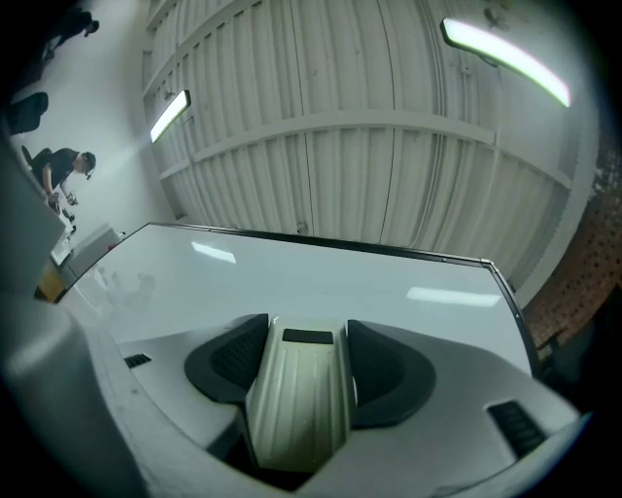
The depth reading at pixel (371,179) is 115.8 cm.
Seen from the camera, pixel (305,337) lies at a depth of 8.0 cm.
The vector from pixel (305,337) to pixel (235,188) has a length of 205.6 cm.
